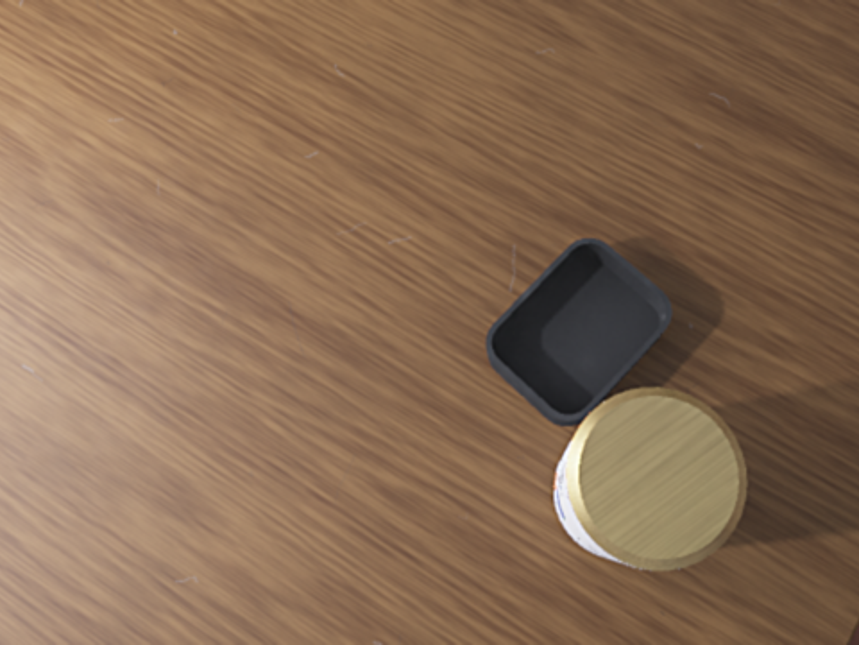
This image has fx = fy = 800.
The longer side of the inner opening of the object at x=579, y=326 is 3.1 inches.
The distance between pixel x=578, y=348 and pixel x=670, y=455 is 5.5 inches.
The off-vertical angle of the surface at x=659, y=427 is 90 degrees.
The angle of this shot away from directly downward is 16 degrees.
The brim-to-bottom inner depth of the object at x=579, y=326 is 0.8 inches.
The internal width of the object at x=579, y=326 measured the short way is 2.4 inches.
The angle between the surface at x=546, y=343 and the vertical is 90 degrees.
